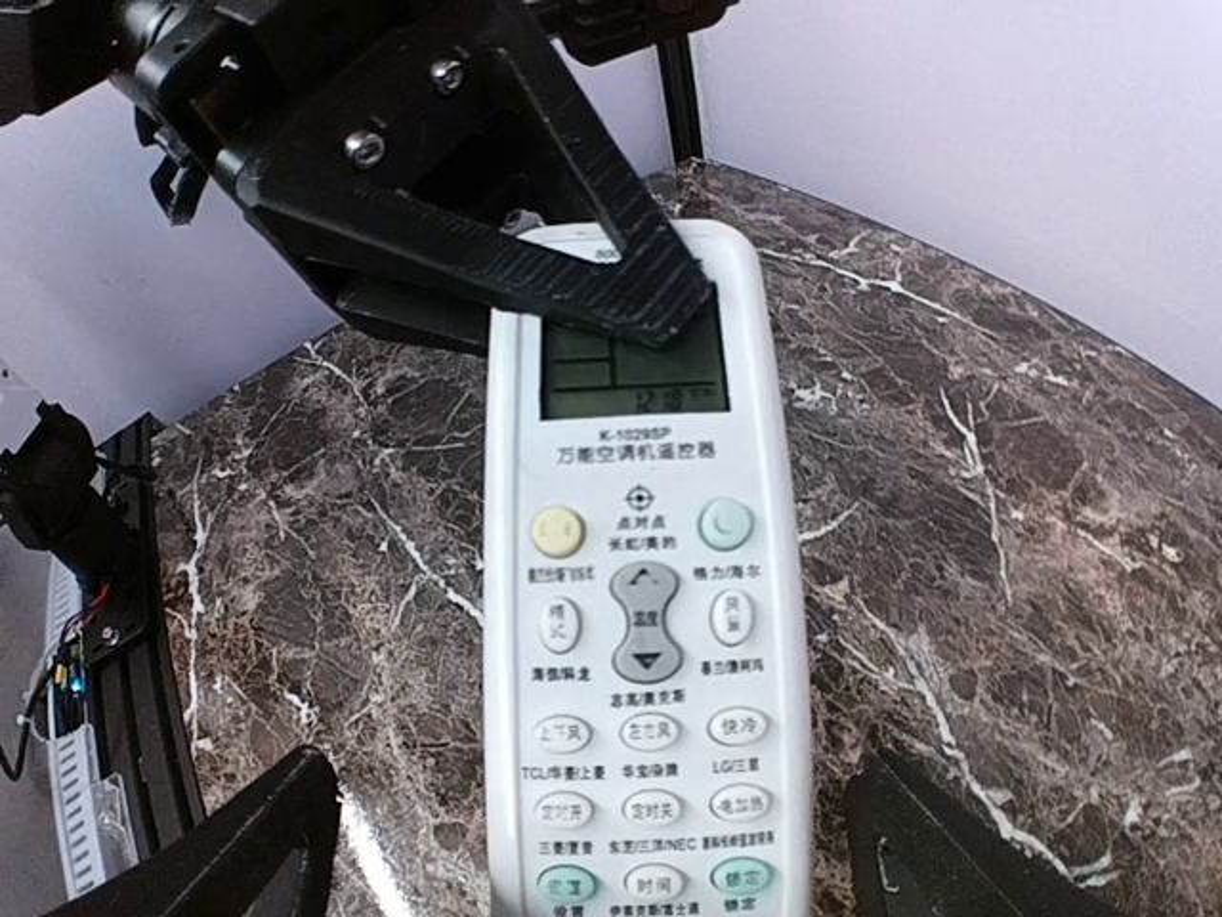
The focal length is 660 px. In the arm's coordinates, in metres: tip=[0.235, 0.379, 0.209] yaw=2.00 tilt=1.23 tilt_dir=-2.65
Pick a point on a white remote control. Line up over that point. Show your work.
White remote control: pixel (646, 673)
Where the gripper would land: (595, 792)
Offset right in the picture: about 0.010 m
Offset up in the picture: about 0.013 m
Picture right, in the arm's axes = (cos(yaw), sin(yaw)) = (cos(2.00), sin(2.00)) = (-0.416, 0.909)
Picture up, in the arm's axes = (-sin(yaw), cos(yaw)) = (-0.909, -0.416)
Move = offset right * picture right + offset up * picture up = 0.010 * (-0.416, 0.909) + 0.013 * (-0.909, -0.416) = (-0.016, 0.004) m
New position = tip + move = (0.235, 0.379) + (-0.016, 0.004) = (0.219, 0.383) m
Length of the move = sqrt((-0.016)^2 + 0.004^2) = 0.016 m
Lined up before moving (within 0.02 m)? 0.016 < 0.02, so yes
